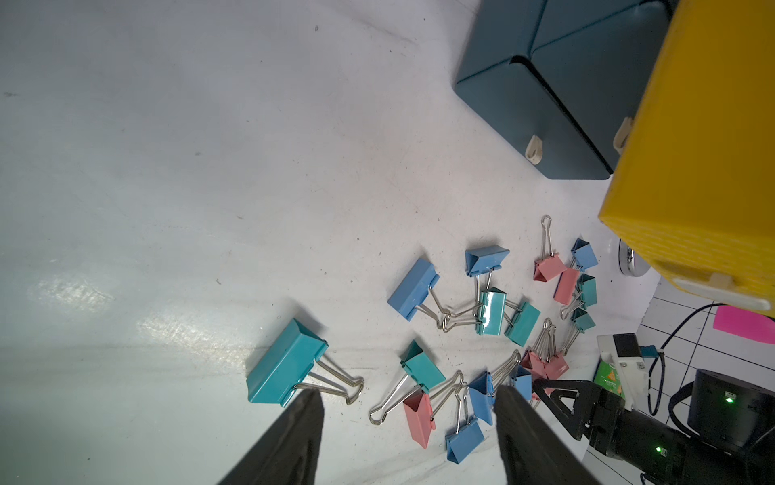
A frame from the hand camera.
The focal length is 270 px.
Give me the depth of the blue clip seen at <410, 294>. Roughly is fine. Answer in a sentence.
The camera is 25 cm from the blue clip seen at <410, 294>.

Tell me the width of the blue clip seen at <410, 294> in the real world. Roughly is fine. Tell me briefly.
Approximately 3 cm.

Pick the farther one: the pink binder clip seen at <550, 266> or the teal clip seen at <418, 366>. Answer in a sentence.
The pink binder clip is the more distant one.

